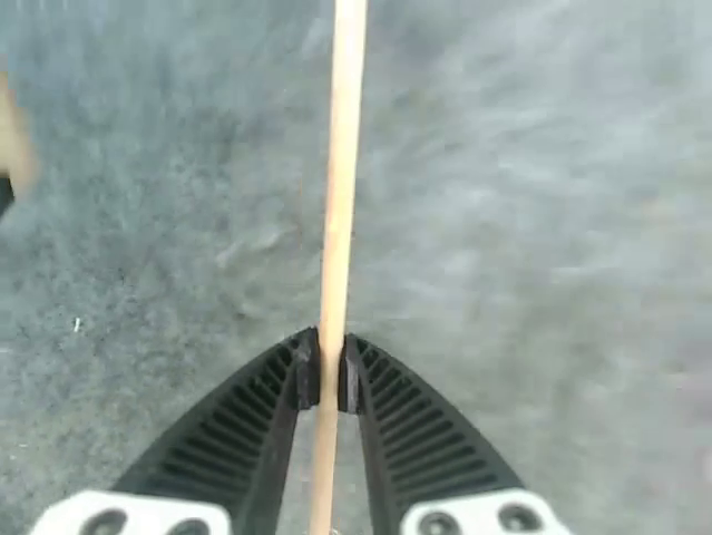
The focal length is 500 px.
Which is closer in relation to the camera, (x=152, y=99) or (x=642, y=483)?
(x=152, y=99)

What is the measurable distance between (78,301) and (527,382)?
151 millimetres

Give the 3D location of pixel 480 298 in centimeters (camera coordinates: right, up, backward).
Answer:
(4.2, -1.0, -17.3)

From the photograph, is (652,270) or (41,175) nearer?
(41,175)

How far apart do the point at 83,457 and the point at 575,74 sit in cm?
19.9

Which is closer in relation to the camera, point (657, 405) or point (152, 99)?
point (152, 99)

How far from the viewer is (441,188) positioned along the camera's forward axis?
0.532 feet

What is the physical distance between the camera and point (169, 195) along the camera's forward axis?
0.149 metres

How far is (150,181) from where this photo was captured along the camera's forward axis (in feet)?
0.482

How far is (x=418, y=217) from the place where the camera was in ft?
0.535

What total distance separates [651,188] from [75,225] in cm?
18.5

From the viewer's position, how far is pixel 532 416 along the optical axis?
187 mm

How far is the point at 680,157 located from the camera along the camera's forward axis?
0.173m

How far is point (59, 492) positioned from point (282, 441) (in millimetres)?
110

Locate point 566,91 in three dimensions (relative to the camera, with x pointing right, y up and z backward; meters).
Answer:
(0.067, 0.056, -0.162)

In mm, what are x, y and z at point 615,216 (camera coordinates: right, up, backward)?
(88, 17, -174)

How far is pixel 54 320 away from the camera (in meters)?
0.152

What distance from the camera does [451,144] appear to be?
160 mm

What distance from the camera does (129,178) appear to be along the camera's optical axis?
14.6 cm

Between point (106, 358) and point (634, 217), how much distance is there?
179 millimetres

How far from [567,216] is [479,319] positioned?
0.148ft
